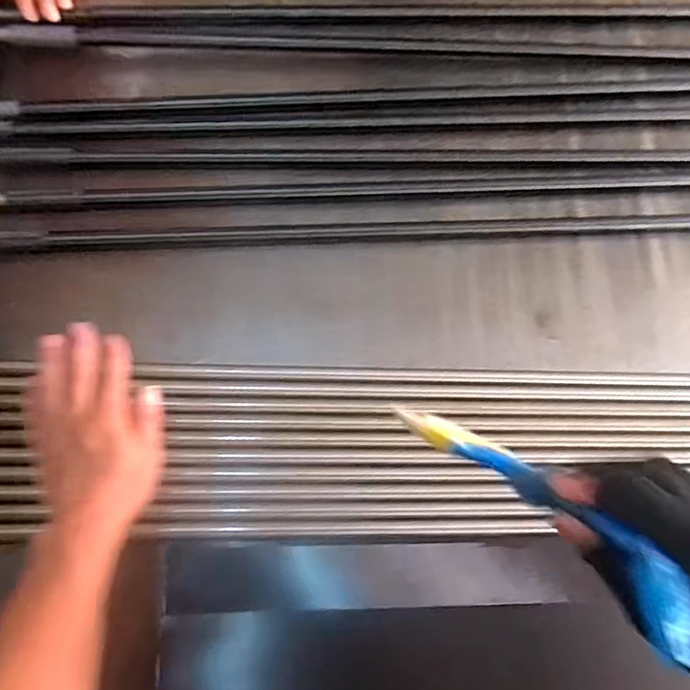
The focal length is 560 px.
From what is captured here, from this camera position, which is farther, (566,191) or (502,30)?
(502,30)

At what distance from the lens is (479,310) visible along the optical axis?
1.962 ft

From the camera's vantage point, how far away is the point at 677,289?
0.61 meters

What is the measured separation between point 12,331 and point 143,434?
22.5 centimetres

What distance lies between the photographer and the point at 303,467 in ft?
1.68

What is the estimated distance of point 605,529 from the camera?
303mm

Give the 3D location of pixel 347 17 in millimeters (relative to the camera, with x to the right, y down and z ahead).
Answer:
(3, -407, 743)

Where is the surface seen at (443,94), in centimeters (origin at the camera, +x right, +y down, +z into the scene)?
(12.1, -30.4, 71.9)

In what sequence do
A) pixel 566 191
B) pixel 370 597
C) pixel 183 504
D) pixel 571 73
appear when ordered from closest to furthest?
pixel 183 504, pixel 370 597, pixel 566 191, pixel 571 73

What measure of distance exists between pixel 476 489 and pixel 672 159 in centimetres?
48.5

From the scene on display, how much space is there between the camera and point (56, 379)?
1.480ft

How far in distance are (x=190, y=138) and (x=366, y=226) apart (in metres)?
0.23

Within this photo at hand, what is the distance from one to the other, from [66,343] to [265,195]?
29.1cm

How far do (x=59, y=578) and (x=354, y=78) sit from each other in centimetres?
64.3

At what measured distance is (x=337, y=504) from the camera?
50.4cm

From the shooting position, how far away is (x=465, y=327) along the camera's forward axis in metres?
0.59

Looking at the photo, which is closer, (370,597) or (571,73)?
(370,597)

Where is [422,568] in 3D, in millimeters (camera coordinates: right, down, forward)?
(84, 241, 587)

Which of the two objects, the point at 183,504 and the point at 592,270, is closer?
the point at 183,504

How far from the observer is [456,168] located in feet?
2.25

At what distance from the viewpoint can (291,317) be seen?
59.6 centimetres

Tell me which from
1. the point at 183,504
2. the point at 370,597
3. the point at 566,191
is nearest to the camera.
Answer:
the point at 183,504

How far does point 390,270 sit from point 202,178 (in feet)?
0.79
